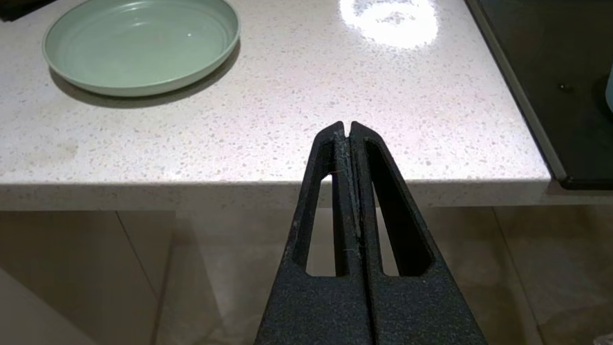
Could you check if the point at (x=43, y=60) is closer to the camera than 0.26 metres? no
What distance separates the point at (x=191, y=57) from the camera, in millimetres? 479 millimetres
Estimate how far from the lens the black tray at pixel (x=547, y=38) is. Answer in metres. 0.526 metres
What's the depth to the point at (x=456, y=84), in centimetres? 46.8 centimetres
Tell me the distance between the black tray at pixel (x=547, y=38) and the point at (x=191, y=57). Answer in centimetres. 41.1 centimetres
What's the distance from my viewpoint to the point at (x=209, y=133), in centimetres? 41.1 centimetres
